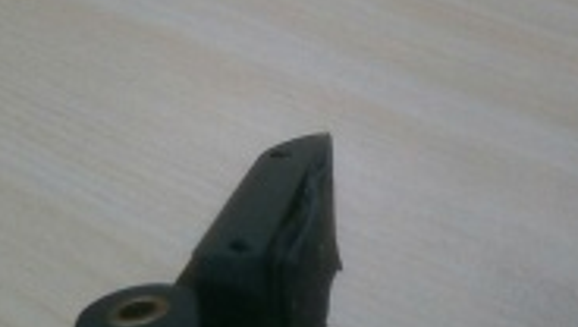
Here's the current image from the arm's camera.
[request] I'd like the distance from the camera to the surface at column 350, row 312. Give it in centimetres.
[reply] 14 cm
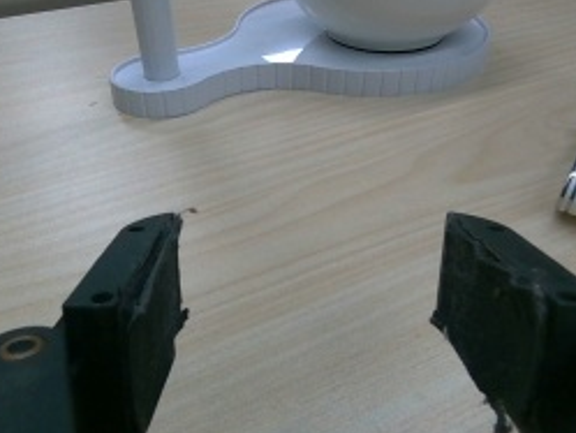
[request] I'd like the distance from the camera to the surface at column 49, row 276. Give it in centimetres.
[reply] 17 cm
